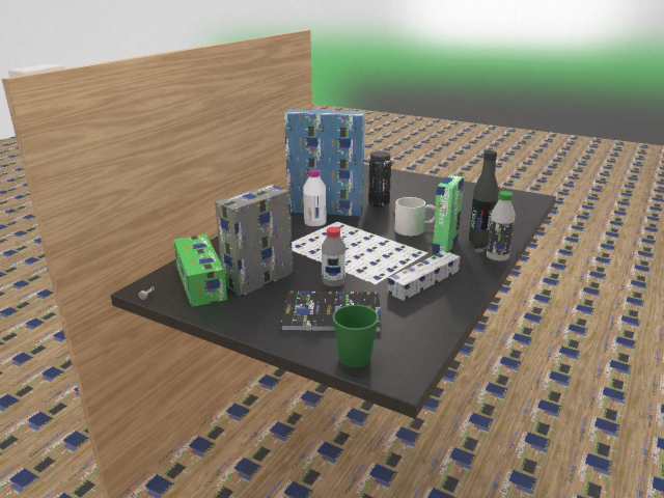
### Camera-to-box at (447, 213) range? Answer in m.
The box at (447, 213) sits about 1.38 meters away.

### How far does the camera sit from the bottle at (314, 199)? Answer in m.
It's about 1.55 meters away.

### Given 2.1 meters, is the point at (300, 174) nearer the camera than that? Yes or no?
Yes

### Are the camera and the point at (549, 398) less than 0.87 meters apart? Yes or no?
No

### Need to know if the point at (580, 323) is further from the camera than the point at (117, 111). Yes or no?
Yes

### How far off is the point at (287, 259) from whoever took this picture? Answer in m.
Roughly 1.31 meters from the viewpoint.

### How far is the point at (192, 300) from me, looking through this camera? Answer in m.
Roughly 1.20 meters.

